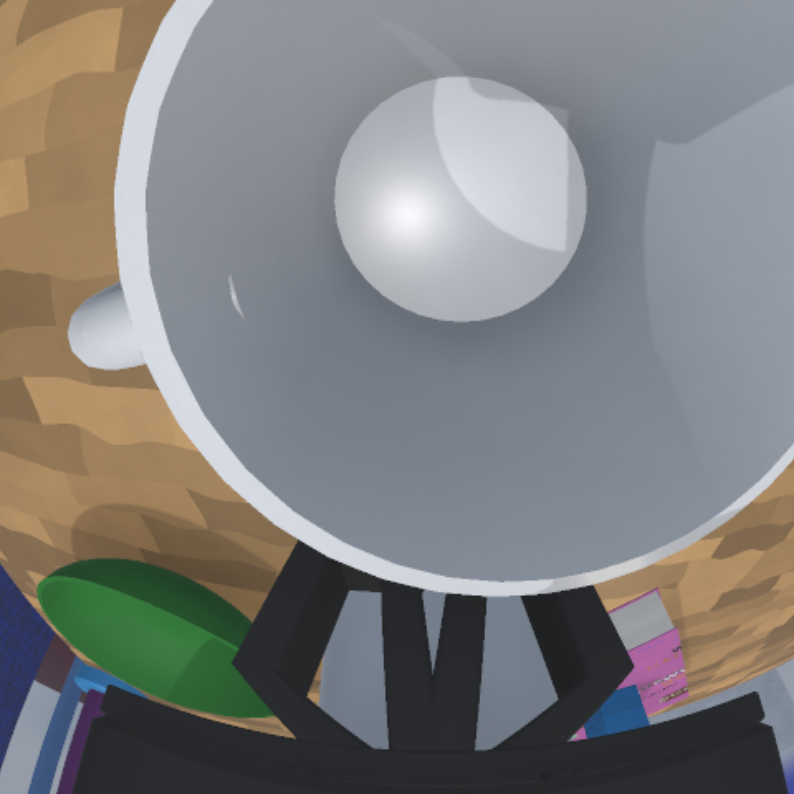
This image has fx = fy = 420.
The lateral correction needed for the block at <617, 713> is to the right.
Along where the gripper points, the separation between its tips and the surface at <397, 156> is 3.2 cm.
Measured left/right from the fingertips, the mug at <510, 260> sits 2.1 cm to the right.
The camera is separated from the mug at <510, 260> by 11.2 cm.
